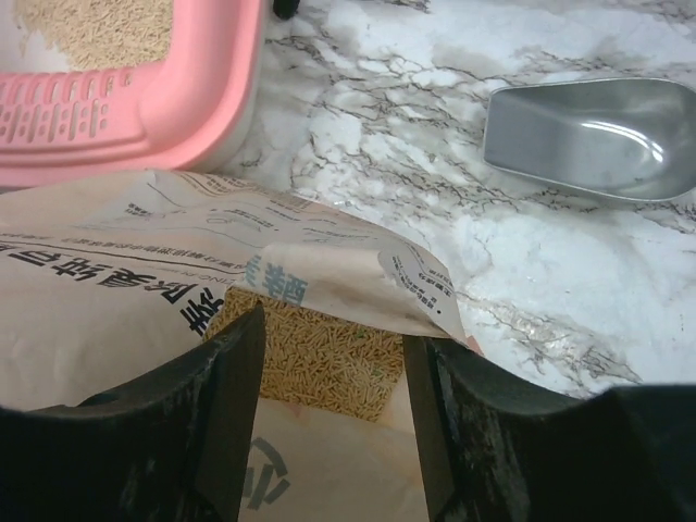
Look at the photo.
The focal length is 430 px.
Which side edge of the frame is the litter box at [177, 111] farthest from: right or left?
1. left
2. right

2

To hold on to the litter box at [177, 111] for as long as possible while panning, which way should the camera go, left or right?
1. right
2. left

2

